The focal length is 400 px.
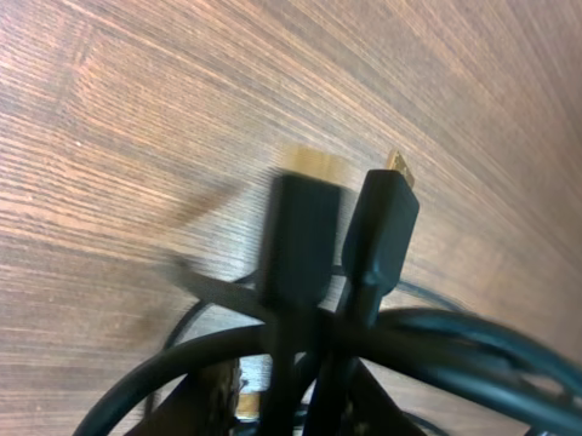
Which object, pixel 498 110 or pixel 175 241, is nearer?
pixel 175 241

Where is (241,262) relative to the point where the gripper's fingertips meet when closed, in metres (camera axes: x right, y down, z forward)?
(-0.028, -0.006, 0.155)

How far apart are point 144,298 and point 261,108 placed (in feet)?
0.421

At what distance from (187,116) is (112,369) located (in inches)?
5.84

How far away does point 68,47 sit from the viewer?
0.171 m

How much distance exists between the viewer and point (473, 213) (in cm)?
38.5

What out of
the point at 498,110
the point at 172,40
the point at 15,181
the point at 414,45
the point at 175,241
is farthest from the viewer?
the point at 498,110

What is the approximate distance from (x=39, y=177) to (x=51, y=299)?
62 mm

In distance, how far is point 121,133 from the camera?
192 mm

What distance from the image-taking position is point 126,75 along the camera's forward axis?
0.612 feet

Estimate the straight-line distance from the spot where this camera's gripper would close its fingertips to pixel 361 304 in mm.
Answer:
24

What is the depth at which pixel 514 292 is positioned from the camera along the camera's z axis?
48.0 centimetres

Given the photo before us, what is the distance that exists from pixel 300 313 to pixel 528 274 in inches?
19.60

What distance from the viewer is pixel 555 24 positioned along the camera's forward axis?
37.9cm

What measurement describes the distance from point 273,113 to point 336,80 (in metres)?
0.051

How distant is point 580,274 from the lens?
58.6 cm

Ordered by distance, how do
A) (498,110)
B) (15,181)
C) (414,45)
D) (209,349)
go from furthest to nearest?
1. (498,110)
2. (414,45)
3. (15,181)
4. (209,349)

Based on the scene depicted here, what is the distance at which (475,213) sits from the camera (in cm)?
38.6

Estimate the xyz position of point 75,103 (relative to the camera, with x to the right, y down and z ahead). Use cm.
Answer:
(-9.9, -5.3, 17.7)

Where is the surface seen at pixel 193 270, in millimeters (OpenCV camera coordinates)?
(-58, 31, 232)

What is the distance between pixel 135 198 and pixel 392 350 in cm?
16.3

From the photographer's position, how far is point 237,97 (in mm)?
220

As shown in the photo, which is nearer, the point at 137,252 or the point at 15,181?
the point at 15,181

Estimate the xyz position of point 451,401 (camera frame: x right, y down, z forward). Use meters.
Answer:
(0.190, 0.217, 0.464)

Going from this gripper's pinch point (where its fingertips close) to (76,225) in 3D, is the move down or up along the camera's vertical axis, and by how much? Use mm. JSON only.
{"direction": "up", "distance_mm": 30}

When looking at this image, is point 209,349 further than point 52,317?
No

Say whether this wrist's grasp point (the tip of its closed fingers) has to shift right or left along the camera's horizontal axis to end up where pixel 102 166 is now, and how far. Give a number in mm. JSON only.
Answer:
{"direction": "left", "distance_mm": 90}
